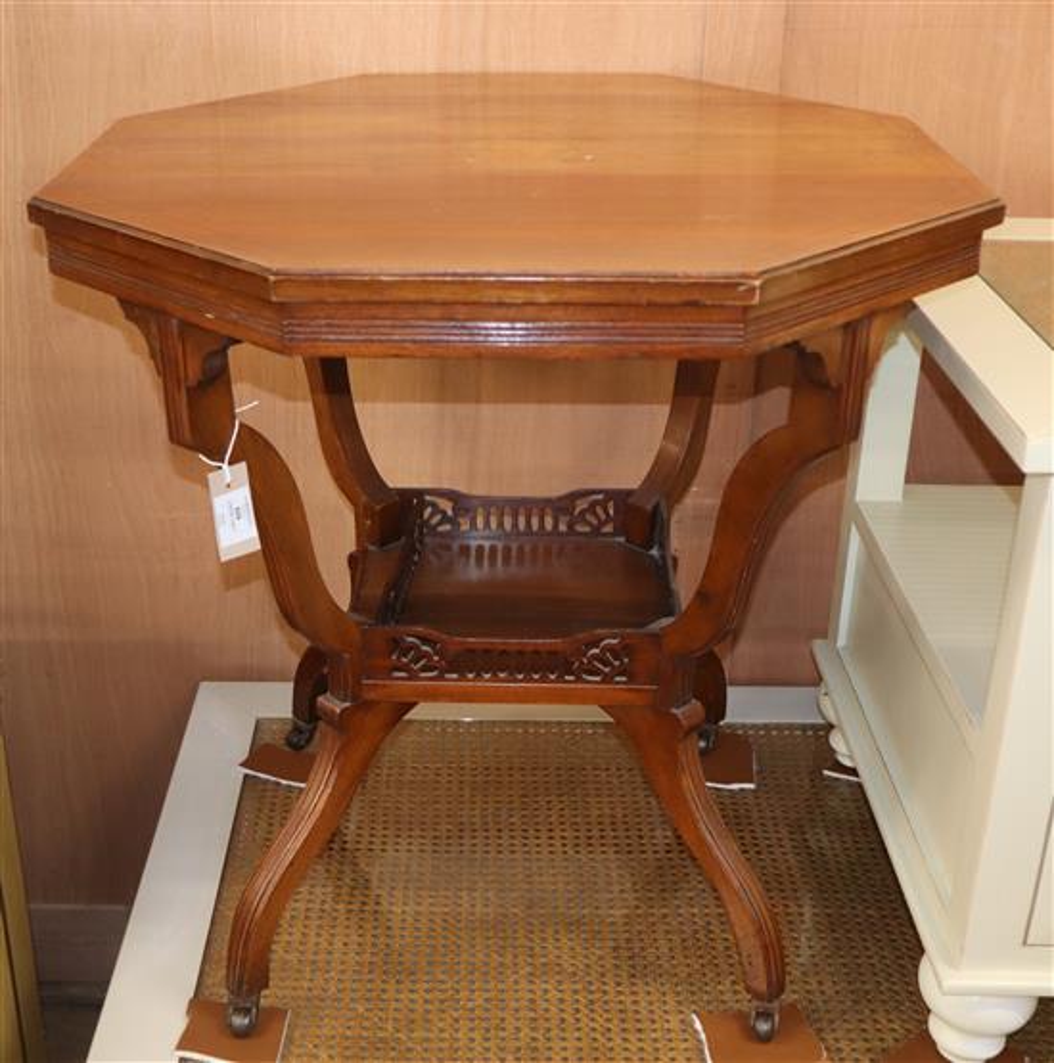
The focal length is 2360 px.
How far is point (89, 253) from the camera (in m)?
1.86
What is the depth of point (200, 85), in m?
2.45
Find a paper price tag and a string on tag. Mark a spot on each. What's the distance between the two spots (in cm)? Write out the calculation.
Paper price tag: pixel (234, 512), depth ≈ 199.6 cm
String on tag: pixel (230, 443), depth ≈ 195.1 cm
Offset in the image plane ≈ 5.7 cm
Depth offset = 199.6 - 195.1 = 4.5 cm
Total distance = √(offset in the image plane² + depth offset²) = √(5.7² + 4.5²) = 7.3 cm
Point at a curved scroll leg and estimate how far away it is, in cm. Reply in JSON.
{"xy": [708, 843], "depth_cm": 213.8}
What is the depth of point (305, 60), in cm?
245.2
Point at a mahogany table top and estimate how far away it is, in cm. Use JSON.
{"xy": [522, 198], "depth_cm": 190.6}
